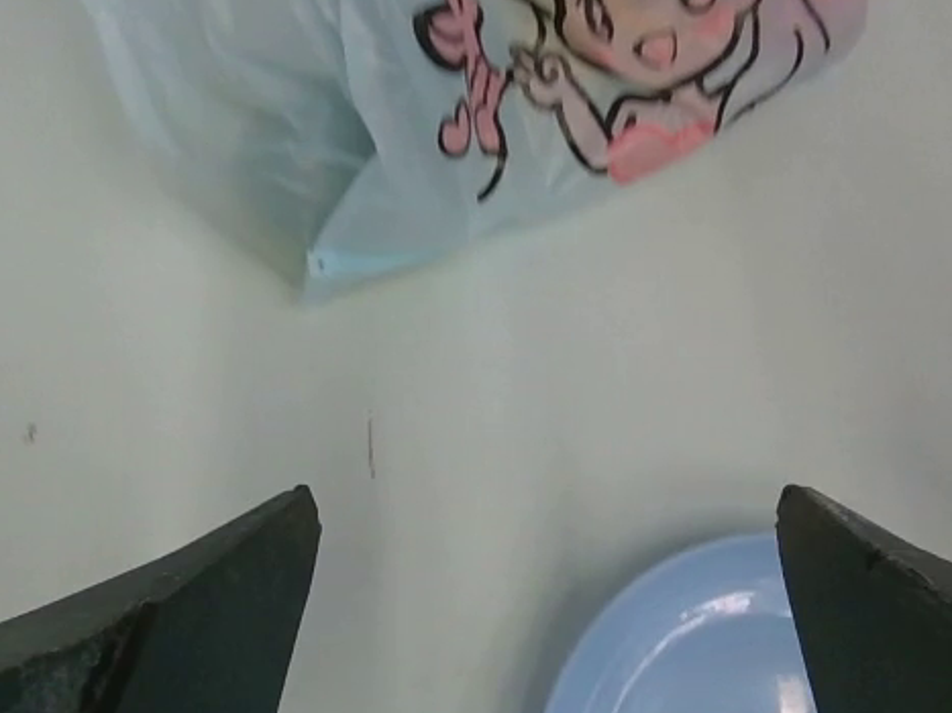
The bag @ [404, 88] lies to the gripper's left.
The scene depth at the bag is 27.8cm.
